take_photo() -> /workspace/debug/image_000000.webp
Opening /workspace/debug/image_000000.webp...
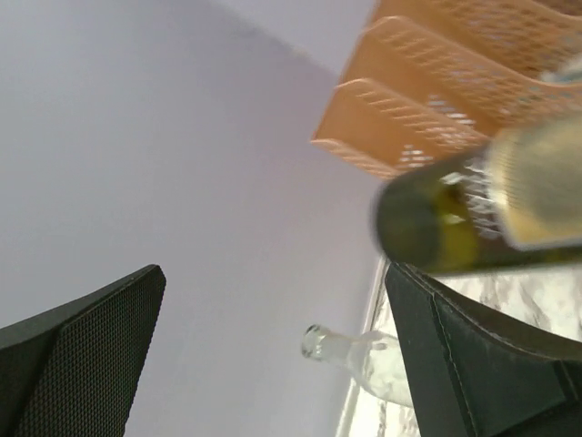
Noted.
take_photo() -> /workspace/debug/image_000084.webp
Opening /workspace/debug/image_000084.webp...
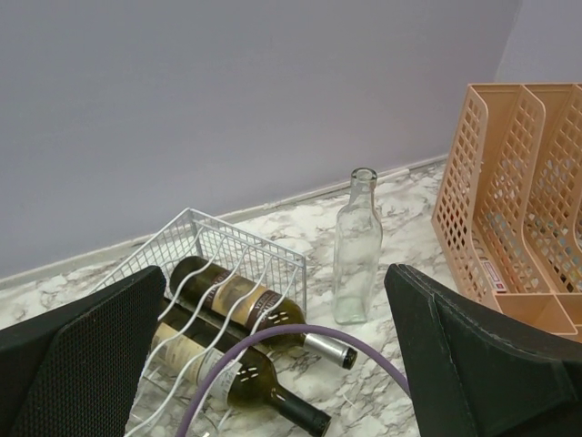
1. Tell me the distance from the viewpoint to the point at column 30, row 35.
507 millimeters.
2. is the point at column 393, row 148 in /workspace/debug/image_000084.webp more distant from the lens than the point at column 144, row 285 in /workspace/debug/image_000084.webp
Yes.
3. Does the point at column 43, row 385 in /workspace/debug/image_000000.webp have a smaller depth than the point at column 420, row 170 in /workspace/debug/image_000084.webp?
Yes.
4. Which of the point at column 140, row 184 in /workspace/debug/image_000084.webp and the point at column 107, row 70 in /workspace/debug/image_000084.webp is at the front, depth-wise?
The point at column 107, row 70 in /workspace/debug/image_000084.webp.
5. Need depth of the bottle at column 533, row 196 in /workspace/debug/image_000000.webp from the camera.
176 millimeters.
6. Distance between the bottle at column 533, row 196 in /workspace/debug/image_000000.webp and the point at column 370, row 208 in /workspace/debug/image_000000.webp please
617 millimeters.
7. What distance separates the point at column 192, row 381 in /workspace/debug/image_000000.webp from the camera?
594 millimeters.
